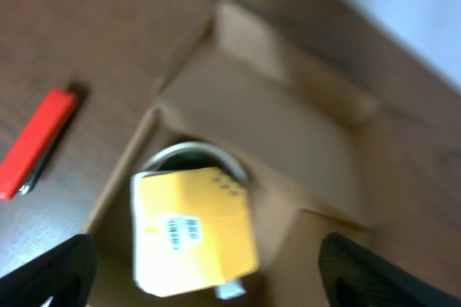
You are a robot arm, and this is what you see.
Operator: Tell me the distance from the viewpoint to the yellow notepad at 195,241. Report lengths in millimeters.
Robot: Roughly 191 millimeters.
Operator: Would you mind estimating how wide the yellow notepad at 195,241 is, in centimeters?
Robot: About 8.5 centimeters across.
